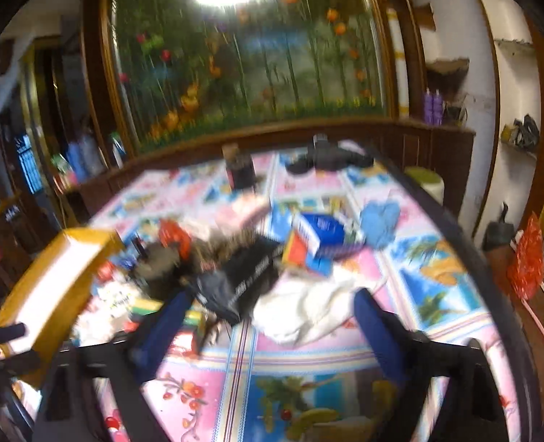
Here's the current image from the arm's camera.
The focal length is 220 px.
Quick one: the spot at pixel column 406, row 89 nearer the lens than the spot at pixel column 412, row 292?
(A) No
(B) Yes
(A) No
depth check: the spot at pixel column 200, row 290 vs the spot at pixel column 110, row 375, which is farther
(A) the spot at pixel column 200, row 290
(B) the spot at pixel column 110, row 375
(A) the spot at pixel column 200, row 290
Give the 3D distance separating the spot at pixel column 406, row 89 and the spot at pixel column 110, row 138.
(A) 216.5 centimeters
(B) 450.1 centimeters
(A) 216.5 centimeters
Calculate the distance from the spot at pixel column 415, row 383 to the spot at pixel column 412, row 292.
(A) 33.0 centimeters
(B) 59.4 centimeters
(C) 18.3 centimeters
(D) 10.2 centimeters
(C) 18.3 centimeters
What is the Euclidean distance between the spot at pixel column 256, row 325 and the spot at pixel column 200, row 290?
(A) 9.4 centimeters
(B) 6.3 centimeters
(B) 6.3 centimeters
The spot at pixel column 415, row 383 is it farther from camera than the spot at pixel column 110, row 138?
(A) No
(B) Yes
(A) No
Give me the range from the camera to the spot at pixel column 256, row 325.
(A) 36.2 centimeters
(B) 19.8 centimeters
(B) 19.8 centimeters
